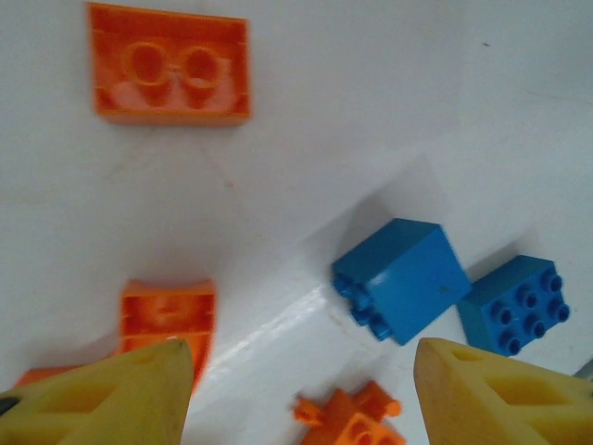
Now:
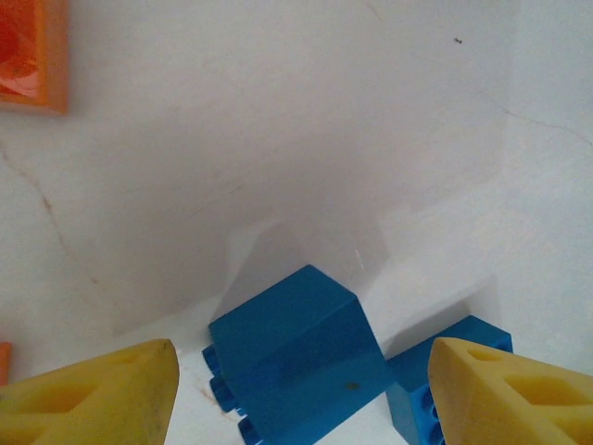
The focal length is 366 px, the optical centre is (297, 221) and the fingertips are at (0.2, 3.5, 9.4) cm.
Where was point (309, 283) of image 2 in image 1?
[400, 226]
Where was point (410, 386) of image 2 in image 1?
[479, 302]
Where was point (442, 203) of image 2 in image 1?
[486, 169]
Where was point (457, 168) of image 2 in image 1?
[494, 141]
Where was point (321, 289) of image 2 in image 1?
[411, 228]
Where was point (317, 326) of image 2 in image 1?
[416, 247]
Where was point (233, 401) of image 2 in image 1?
[369, 297]
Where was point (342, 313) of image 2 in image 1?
[431, 238]
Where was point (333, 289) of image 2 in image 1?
[420, 226]
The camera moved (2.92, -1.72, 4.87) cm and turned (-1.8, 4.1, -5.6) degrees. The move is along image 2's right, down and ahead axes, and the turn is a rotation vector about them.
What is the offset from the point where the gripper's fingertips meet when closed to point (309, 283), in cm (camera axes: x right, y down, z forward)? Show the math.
In image 1: (400, 226)
Lens distortion: small
Corrected for the turn = (400, 226) rotated by (1.8, -4.1, 5.6) degrees = (372, 223)
Disparity in x = 372 - 309 = 63 px
Pixels from centre = 372 - 297 = 75 px
Depth = (focal length * move right - pixels from centre * move ahead) / disparity = (366 * 2.92 - 75 * 4.87) / 63 = (1068.72 - 365.25) / 63 = 703.47 / 63 = 11.2 cm
Right of the camera = (x - centre x) * depth / focal length = (309 - 297) * 11.2 / 366 = 0.4 cm
Down from the camera = (y - centre y) * depth / focal length = (283 - 221) * 11.2 / 366 = 1.9 cm
Offset = (right, down, depth) - fingertips = (0.4, 1.9, 11.2) - (0.2, 3.5, 9.4) = (0.2, -1.6, 1.8) cm
Between the fingers? no
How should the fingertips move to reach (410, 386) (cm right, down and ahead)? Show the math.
In image 1: (479, 302)
Lens distortion: small
Corrected for the turn = (479, 302) rotated by (1.8, -4.1, 5.6) degrees = (439, 303)
Disparity in y = 303 - 386 = -83 px
Pixels from centre = 303 - 221 = 82 px
Depth = (focal length * move down - pixels from centre * move ahead) / disparity = (366 * (-1.72) - 82 * 4.87) / (-83) = (-629.52 - 399.34) / (-83) = -1028.86 / (-83) = 12.4 cm
Right of the camera = (x - centre x) * depth / focal length = (410 - 297) * 12.4 / 366 = 3.8 cm
Down from the camera = (y - centre y) * depth / focal length = (386 - 221) * 12.4 / 366 = 5.6 cm
Offset = (right, down, depth) - fingertips = (3.8, 5.6, 12.4) - (0.2, 3.5, 9.4) = (3.6, 2.1, 3.0) cm
Between the fingers? no
